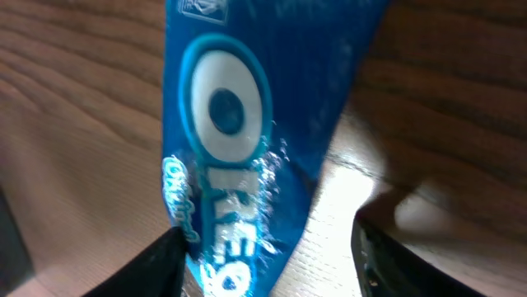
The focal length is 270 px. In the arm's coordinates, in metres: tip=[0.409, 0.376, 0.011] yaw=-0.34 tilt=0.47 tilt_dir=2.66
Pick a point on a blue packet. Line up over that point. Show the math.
Blue packet: pixel (264, 54)
Where the gripper would land: (260, 245)
Gap right in the picture ≈ 0.005 m
Gap up in the picture ≈ 0.064 m
Picture right, in the arm's axes = (cos(yaw), sin(yaw)) = (cos(-0.34), sin(-0.34)) = (0.943, -0.333)
Picture up, in the arm's axes = (-sin(yaw), cos(yaw)) = (0.333, 0.943)
Move = gap right × picture right + gap up × picture up = 0.005 × (0.943, -0.333) + 0.064 × (0.333, 0.943) = (0.026, 0.059) m
New position = tip + move = (0.409, 0.376) + (0.026, 0.059) = (0.435, 0.435) m
Length of the move = √(0.026² + 0.059²) = 0.064 m
Lined up to begin with (within 0.02 m)? 0.064 ≥ 0.02, so no
